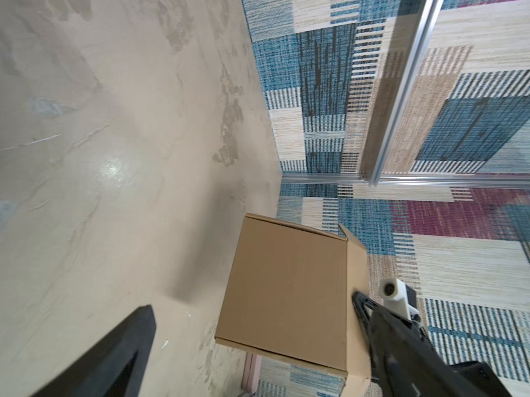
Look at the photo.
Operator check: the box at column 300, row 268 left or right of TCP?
Right

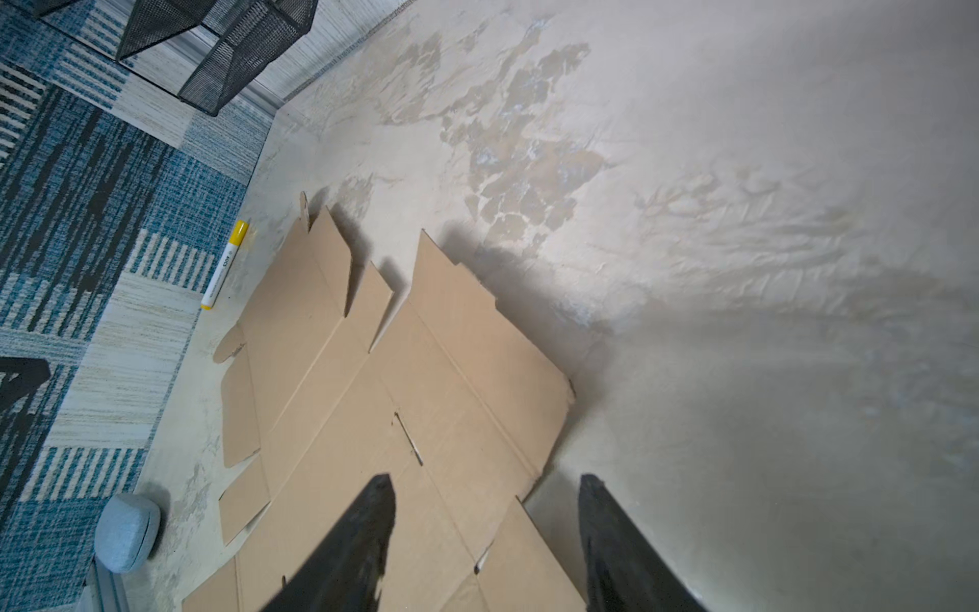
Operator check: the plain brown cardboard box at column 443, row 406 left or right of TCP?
Left

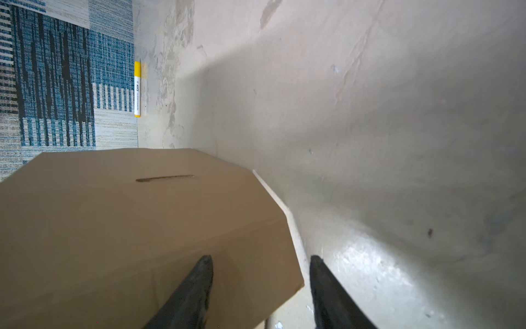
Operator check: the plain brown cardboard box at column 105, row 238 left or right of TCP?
Left

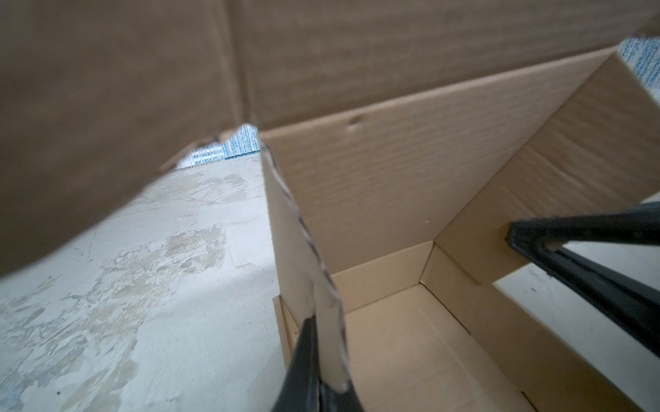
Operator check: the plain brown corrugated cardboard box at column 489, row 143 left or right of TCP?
Right

